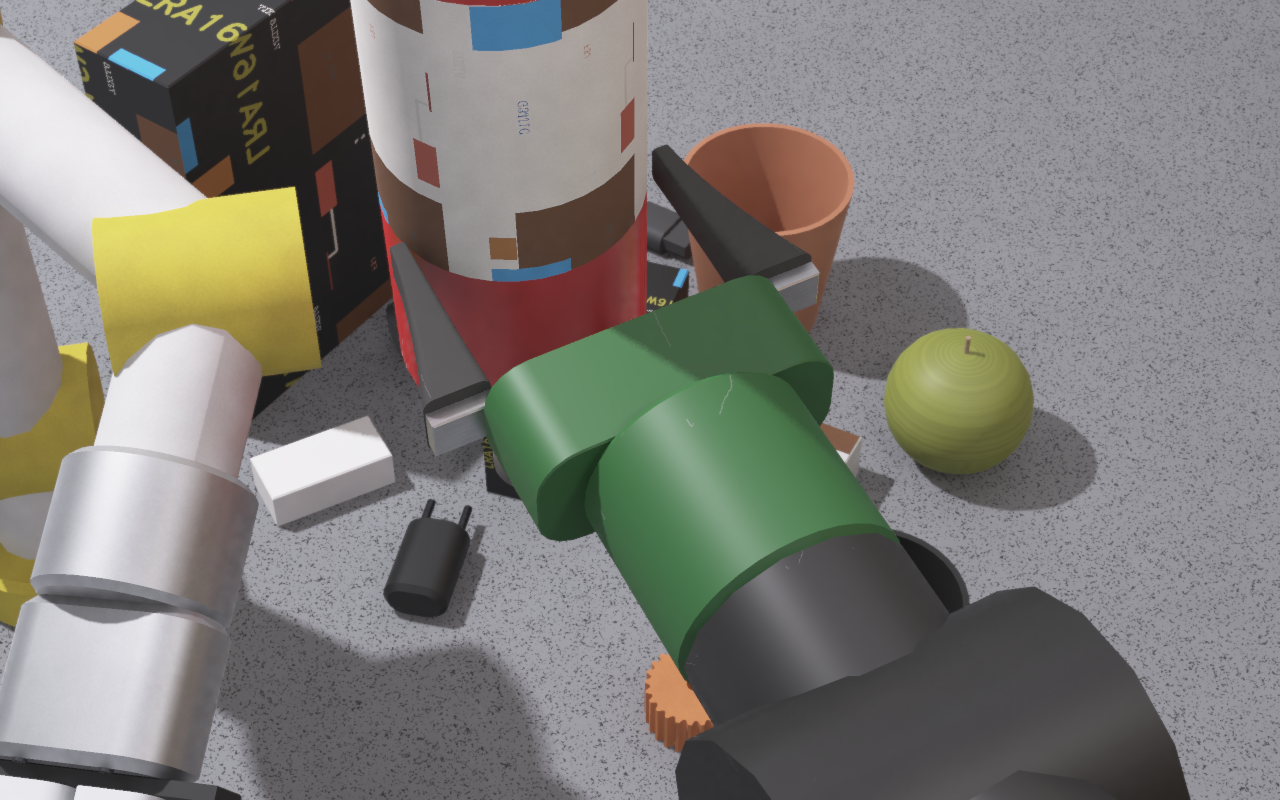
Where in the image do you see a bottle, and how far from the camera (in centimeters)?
(512, 164), 62.9 centimeters

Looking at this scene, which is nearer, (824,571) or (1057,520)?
(824,571)

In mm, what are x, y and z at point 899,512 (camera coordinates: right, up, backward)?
(131, -57, -1073)

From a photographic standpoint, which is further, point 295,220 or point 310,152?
point 310,152

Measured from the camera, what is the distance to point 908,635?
21.84 inches

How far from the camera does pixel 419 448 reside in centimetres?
110.3

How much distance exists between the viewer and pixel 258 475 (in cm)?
106.4

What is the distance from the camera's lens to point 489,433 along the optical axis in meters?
0.64

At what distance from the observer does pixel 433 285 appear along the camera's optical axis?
0.69 metres

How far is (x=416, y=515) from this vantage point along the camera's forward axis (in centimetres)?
107.1

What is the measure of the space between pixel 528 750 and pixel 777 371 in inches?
15.71

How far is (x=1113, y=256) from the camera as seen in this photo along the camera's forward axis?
3.959 feet

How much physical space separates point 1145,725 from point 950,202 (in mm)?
735

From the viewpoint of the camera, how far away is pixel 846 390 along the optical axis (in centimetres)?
113.3

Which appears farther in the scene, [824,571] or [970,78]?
[970,78]

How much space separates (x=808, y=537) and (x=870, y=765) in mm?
75

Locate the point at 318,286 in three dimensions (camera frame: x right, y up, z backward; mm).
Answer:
(-168, 59, -1114)

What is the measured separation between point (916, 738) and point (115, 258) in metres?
0.35
